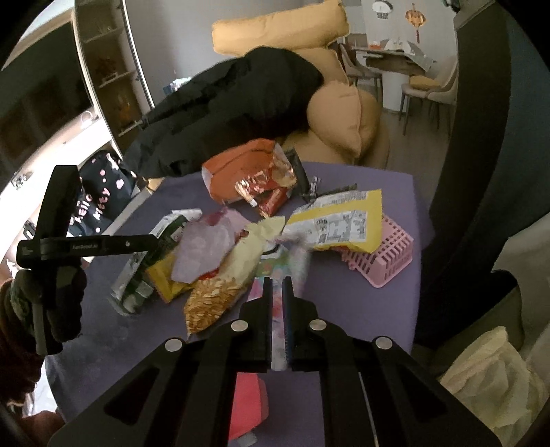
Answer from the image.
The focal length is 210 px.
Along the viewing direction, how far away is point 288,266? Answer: 0.181m
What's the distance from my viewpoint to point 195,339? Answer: 0.181m
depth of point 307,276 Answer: 0.209m
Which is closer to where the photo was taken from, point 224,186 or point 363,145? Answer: point 224,186
